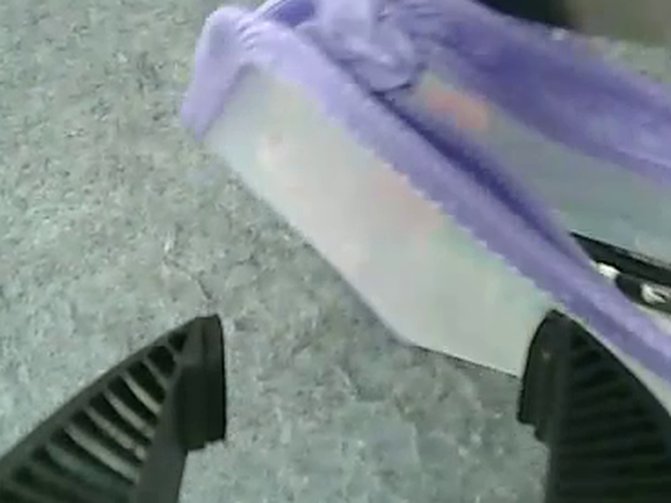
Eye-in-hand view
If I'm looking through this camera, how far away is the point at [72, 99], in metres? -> approx. 0.334 metres
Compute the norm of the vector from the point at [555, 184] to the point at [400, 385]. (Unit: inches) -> approx. 3.7 inches
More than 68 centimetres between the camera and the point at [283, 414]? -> no
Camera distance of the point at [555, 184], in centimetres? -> approx. 31.5 centimetres
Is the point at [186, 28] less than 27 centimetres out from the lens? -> no
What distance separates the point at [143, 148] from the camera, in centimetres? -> approx. 32.9 centimetres
